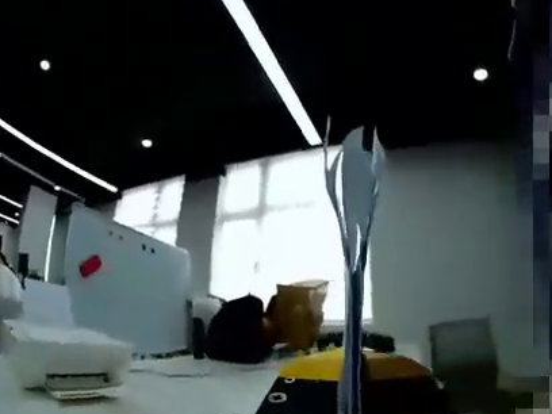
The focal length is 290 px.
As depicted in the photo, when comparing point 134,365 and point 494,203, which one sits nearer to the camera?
point 134,365

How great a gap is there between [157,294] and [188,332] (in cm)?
35.1

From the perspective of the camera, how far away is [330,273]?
2500 millimetres

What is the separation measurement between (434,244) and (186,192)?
3109 mm

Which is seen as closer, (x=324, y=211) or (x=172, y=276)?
(x=172, y=276)

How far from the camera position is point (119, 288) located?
3.802 ft

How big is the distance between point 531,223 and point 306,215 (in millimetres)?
2153

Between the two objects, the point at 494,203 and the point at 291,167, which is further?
the point at 291,167

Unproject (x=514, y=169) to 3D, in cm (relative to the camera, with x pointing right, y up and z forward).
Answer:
(215.6, 38.2, 193.7)

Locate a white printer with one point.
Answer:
(69,361)

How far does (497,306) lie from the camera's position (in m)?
1.673

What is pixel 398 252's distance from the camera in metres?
2.262

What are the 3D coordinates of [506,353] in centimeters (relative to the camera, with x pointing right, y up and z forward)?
(175.0, -119.5, 148.4)

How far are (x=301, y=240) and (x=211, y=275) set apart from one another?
1133 mm

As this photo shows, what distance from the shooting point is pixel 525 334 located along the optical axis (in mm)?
1446

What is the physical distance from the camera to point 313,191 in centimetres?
289.1

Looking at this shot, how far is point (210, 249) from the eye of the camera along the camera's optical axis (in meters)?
3.248

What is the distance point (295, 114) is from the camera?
7.635 feet
